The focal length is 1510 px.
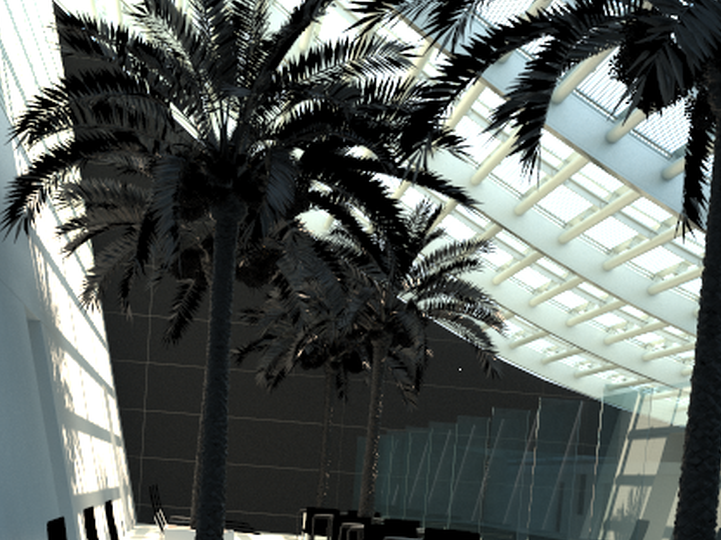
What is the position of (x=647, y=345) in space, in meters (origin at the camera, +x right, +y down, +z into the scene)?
(6.48, 1.71, 35.18)

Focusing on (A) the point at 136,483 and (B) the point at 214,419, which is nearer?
(B) the point at 214,419

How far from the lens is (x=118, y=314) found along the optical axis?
40.4 metres

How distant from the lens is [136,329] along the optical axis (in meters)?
40.4

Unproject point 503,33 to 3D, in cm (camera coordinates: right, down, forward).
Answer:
(100, -159, 1152)

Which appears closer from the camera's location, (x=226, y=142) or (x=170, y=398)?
(x=226, y=142)

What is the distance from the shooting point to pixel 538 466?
18447mm

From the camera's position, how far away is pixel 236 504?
4007 cm

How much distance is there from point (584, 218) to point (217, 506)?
13258 millimetres

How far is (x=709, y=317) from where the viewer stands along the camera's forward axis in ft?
34.8

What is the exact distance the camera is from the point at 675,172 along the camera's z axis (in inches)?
881

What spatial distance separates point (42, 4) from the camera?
35.3 metres

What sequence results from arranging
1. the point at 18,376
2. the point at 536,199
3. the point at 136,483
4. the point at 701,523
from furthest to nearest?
1. the point at 136,483
2. the point at 536,199
3. the point at 18,376
4. the point at 701,523

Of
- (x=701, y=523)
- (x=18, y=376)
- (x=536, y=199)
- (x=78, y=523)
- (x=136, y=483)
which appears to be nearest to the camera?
(x=701, y=523)

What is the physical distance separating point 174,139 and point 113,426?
14.5 metres

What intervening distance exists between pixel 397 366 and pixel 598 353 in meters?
5.15

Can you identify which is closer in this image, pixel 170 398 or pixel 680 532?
pixel 680 532

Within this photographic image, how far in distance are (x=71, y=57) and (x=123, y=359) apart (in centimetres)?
761

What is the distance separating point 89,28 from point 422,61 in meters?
9.14

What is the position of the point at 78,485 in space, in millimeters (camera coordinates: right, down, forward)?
(-3963, 2943, 21182)

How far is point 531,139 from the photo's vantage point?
31.1 ft

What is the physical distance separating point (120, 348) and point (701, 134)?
96.2 ft

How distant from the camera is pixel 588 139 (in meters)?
22.8
